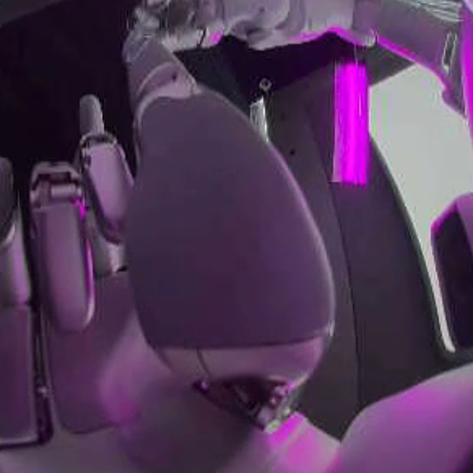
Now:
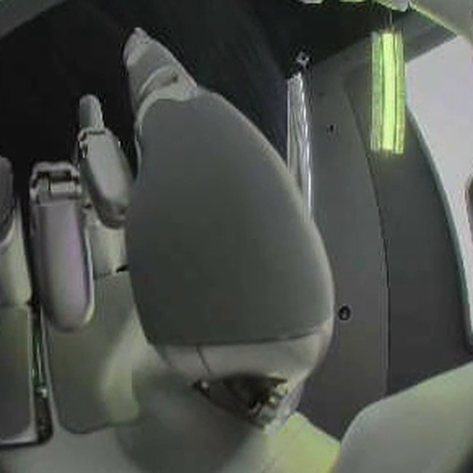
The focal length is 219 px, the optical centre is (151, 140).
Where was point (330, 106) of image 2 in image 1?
[292, 130]
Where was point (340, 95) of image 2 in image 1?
[301, 119]
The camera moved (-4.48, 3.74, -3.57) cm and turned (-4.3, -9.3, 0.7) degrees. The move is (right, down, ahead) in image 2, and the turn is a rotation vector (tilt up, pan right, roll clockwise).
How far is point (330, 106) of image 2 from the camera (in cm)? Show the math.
In image 1: (292, 130)
Lens distortion: too large to triangulate
Depth by eye ≈ 205.8 cm
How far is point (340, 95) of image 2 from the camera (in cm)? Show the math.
In image 1: (301, 119)
Lens distortion: too large to triangulate
Depth by eye ≈ 199.4 cm
